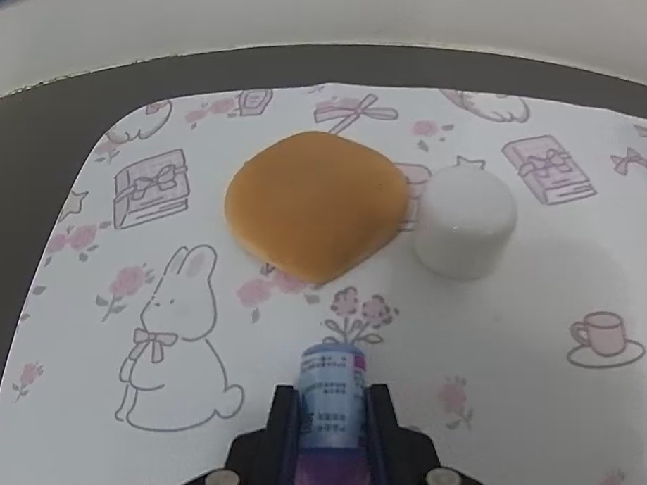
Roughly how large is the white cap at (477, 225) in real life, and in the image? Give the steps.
True size ~ 3.2 cm
Opposite edges: (417, 214), (511, 232)
Size in the image = sqrt((511 - 417)**2 + (232 - 214)**2) = 96 px
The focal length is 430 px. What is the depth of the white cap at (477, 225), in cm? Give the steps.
Distance from the camera = focal length * true size / size in the image = 430 * 3.2 / 96 = 14.3 cm
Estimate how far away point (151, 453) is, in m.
0.122
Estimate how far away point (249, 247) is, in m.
0.150
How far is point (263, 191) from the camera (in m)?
0.152
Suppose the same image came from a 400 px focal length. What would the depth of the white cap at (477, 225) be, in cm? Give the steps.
Distance from the camera = focal length * true size / size in the image = 400 * 3.2 / 96 = 13.3 cm
